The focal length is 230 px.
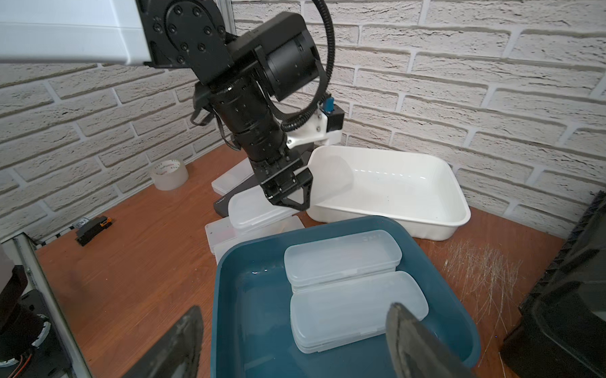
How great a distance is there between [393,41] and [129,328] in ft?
2.50

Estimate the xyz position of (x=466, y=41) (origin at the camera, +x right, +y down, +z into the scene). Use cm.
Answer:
(32.8, -27.7, 46.4)

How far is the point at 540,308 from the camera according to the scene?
28.4 centimetres

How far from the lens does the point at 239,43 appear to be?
0.702 ft

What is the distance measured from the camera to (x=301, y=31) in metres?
0.22

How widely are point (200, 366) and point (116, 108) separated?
2.110 ft

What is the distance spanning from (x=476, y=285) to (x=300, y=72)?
0.47 meters

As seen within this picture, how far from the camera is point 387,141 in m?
0.66

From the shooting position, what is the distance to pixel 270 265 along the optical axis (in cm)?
45.0

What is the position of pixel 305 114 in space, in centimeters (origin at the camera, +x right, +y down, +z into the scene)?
(0.2, -8.4, 27.3)

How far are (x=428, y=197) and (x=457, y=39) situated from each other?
32.6 centimetres

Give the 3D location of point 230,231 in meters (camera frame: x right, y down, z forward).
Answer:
(-0.163, 0.088, 0.501)

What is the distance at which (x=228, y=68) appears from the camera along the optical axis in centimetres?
21.8

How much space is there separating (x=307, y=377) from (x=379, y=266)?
19.9cm

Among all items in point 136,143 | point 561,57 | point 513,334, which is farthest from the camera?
point 136,143

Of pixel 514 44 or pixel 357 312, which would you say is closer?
pixel 357 312

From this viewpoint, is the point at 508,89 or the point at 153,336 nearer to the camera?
the point at 153,336

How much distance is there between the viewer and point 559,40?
39.6 cm

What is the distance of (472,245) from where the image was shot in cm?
48.6

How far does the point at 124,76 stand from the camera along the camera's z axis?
23.80 inches

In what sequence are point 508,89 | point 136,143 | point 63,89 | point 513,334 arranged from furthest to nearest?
point 136,143, point 63,89, point 508,89, point 513,334

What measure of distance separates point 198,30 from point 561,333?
0.47m

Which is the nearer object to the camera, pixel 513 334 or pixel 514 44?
pixel 513 334
